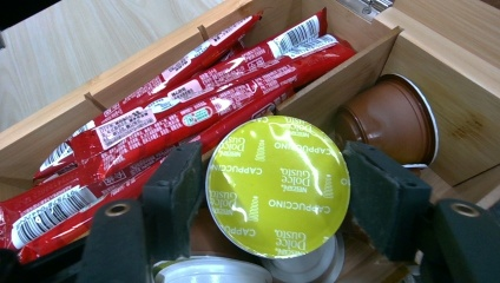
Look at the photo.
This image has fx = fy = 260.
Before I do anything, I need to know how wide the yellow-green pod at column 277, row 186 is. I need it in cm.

4.5

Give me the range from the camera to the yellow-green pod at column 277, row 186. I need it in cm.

8.0

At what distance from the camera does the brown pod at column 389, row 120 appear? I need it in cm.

11.8

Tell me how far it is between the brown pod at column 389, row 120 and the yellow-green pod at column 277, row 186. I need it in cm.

7.2

